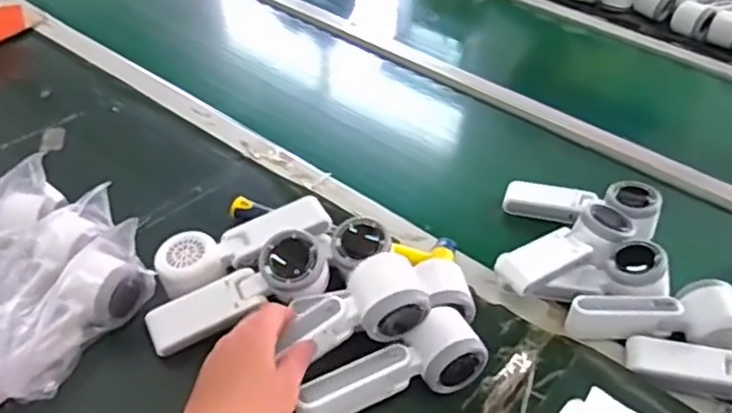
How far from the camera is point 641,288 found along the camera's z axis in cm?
64.6

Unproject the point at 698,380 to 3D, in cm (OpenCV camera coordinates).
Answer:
(28.9, 15.1, 57.7)

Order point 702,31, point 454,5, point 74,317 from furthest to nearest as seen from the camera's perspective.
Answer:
point 454,5, point 702,31, point 74,317

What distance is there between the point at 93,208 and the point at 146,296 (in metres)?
0.100

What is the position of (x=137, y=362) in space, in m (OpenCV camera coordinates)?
(-0.204, 0.140, 0.599)

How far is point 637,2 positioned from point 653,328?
2.597ft

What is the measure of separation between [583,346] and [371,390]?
0.677 ft

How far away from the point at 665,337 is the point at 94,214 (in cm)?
56.0

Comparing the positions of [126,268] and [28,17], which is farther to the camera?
[28,17]

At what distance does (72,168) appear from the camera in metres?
0.821

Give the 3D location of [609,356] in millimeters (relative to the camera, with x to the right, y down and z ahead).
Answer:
(225, 139, 617)

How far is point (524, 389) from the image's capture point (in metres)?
0.580

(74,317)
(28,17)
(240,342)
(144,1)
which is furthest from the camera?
(144,1)

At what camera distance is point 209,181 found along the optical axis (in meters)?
0.794

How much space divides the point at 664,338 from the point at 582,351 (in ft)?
0.274

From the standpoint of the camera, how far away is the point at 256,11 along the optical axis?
2.111 meters

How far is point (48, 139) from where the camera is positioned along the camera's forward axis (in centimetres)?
84.1

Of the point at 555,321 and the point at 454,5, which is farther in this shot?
the point at 454,5

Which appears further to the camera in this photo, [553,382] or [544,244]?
[544,244]

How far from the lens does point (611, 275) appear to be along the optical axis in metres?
0.660

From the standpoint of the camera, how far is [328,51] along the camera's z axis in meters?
2.204

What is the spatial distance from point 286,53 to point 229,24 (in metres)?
0.205

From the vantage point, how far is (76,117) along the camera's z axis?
2.898 feet
